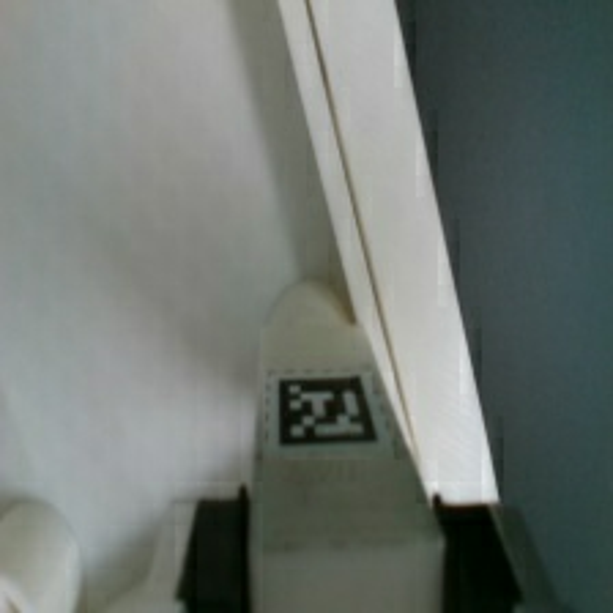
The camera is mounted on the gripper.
The nearer to the camera, of point x=584, y=529 and the tagged leg seen at x=332, y=452, is the tagged leg seen at x=332, y=452.
Comparing point x=548, y=395 and point x=483, y=463, the more distant object is point x=548, y=395.
The distance from the camera to point x=15, y=184 is 14.2 cm.
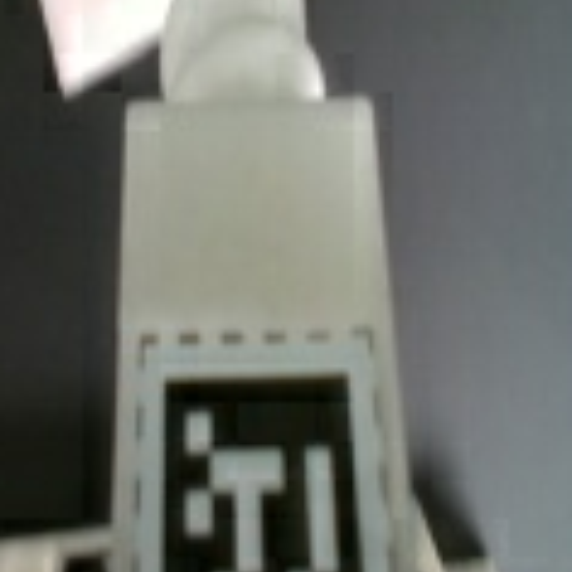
Comparing point x=559, y=414 and point x=41, y=113, the more distant object is point x=559, y=414.
The distance from the camera to point x=448, y=254 is 19.9 cm.
